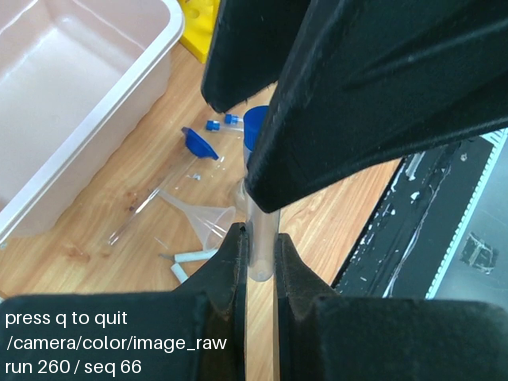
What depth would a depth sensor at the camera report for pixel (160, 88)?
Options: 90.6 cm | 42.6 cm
42.6 cm

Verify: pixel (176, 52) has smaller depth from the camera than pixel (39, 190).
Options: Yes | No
No

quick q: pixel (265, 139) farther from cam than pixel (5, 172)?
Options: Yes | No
No

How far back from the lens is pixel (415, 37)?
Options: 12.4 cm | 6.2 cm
6.2 cm

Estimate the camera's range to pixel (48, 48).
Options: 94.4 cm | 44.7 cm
44.7 cm

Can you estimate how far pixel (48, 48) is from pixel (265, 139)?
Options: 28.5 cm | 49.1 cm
49.1 cm

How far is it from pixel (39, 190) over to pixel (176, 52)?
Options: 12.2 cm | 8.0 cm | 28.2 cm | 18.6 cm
28.2 cm

